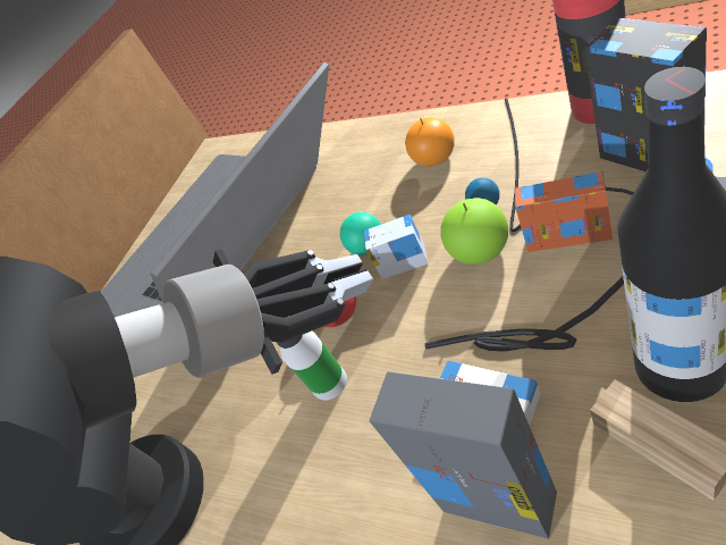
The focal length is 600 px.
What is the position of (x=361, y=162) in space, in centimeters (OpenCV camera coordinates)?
(-0.3, -16.9, 92.4)

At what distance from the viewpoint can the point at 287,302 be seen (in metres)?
0.443

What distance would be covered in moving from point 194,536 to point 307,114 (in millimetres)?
520

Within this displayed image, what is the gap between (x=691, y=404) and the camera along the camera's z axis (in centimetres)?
51.2

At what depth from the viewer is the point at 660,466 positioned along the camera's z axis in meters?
0.489

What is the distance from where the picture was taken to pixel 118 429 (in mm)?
579

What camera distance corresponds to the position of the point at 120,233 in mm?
1009

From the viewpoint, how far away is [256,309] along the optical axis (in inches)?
16.01

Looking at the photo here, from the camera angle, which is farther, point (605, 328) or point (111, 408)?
point (605, 328)

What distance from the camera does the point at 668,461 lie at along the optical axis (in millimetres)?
470

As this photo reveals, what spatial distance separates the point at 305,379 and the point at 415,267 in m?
0.202

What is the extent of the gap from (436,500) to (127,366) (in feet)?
0.956

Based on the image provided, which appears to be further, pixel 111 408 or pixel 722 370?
pixel 722 370

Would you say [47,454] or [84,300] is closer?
[47,454]

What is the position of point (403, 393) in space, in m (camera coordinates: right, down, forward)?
(0.028, 0.084, 0.414)

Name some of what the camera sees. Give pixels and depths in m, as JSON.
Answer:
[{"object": "bottle", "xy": [676, 248], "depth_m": 0.384}, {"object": "laptop", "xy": [230, 208], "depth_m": 0.706}, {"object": "box", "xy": [564, 212], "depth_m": 0.631}]

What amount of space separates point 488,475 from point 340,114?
242.3 centimetres

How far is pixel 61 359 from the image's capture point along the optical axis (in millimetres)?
338
